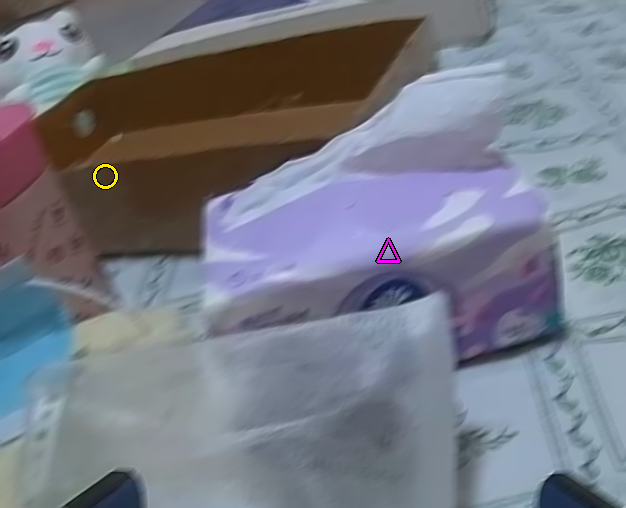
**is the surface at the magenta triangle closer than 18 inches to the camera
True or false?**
true

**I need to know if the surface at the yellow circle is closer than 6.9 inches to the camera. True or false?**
false

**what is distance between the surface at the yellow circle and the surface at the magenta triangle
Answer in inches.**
8.7 inches

